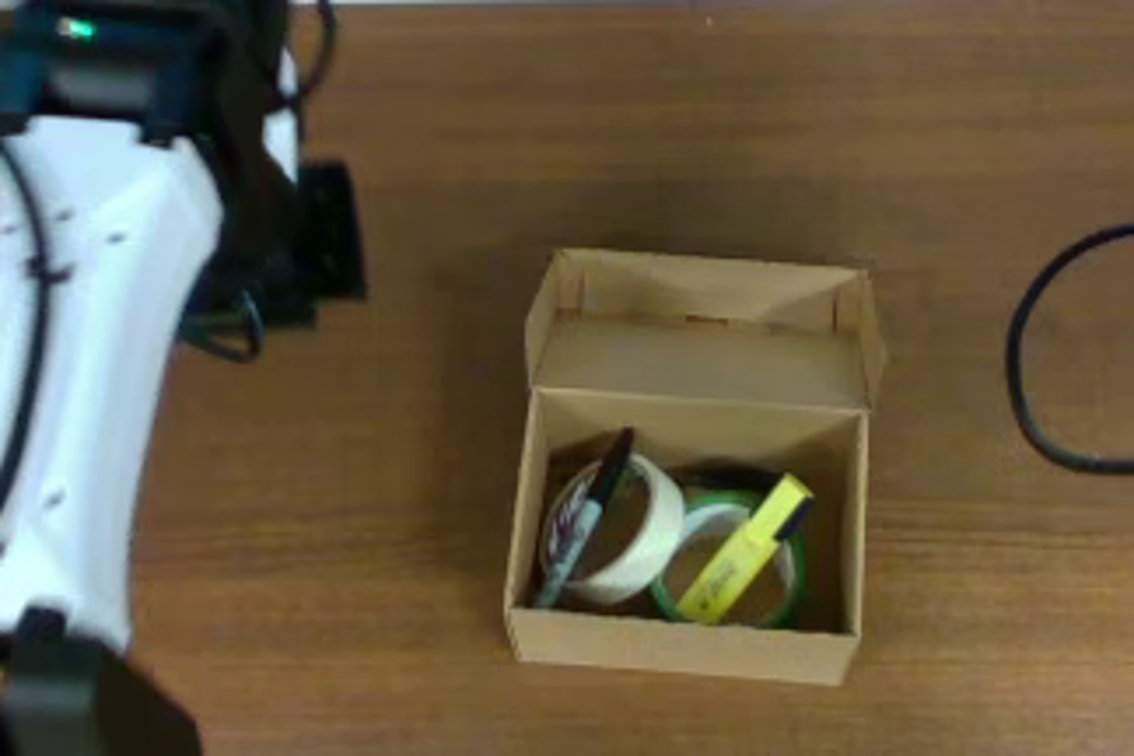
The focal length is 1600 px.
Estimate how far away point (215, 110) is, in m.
0.555
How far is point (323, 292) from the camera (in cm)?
72.0
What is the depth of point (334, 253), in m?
0.725
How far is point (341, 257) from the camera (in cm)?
72.4
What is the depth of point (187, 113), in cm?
53.5
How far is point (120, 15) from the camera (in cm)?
55.4
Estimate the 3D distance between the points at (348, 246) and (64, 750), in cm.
32.2
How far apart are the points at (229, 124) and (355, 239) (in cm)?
16.4
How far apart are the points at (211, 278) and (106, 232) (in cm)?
17.2
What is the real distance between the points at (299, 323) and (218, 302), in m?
0.039
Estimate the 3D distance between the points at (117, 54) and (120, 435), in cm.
13.6
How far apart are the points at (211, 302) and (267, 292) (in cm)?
2.7
